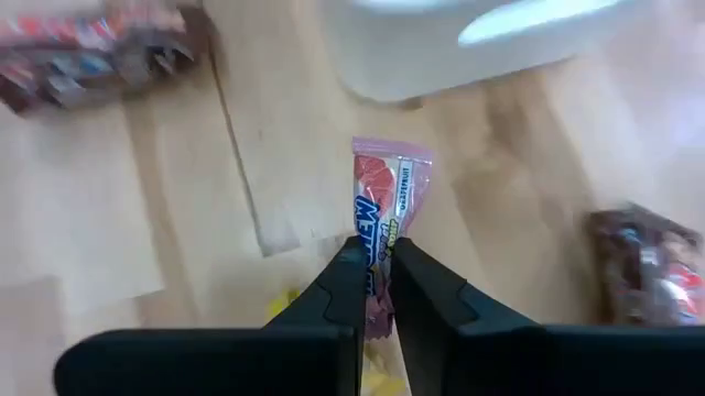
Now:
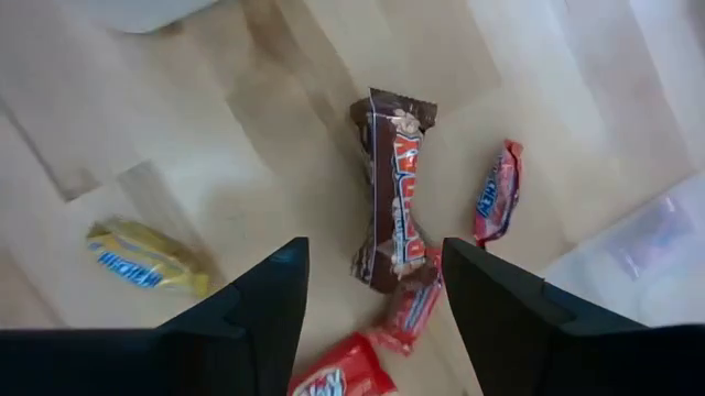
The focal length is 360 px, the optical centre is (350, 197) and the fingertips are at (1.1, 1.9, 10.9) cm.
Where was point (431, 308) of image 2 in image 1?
out of view
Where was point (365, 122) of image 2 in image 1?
[613, 237]
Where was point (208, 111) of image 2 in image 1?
[432, 195]
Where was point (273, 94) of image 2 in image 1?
[502, 186]
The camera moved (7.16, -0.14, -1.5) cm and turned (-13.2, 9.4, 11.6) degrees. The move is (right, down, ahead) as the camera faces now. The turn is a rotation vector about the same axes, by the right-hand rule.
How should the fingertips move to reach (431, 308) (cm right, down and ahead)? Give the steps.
In image 1: out of view, so can't triangulate
Depth ≈ 18.5 cm
Right of the camera = (x - centre x) × depth / focal length = (431 - 350) × 18.5 / 360 = 4.2 cm
Down from the camera = (y - centre y) × depth / focal length = (308 - 197) × 18.5 / 360 = 5.7 cm
Offset = (right, down, depth) - fingertips = (4.2, 5.7, 18.5) - (1.1, 1.9, 10.9) = (3.1, 3.8, 7.6) cm
Would the fingertips close on that exact spot? no
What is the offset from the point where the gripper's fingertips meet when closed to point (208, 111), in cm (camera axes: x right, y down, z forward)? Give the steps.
In image 1: (432, 195)
Lens distortion: small
With the camera's turn undone = (432, 195) rotated by (13.2, -9.4, -11.6) degrees = (363, 101)
Shift in x = 363 - 208 = 155 px
Pixels from centre = 363 - 350 = 13 px
Depth = (focal length × move right - pixels from centre × move ahead) / shift = (360 × 7.16 - 13 × (-1.5)) / 155 = (2577.6 - (-19.5)) / 155 = 2597.1 / 155 = 16.8 cm
Right of the camera = (x - centre x) × depth / focal length = (208 - 350) × 16.8 / 360 = -6.6 cm
Down from the camera = (y - centre y) × depth / focal length = (111 - 197) × 16.8 / 360 = -4.0 cm
Offset = (right, down, depth) - fingertips = (-6.6, -4.0, 16.8) - (1.1, 1.9, 10.9) = (-7.7, -5.9, 5.9) cm
Would the fingertips close on that exact spot? no
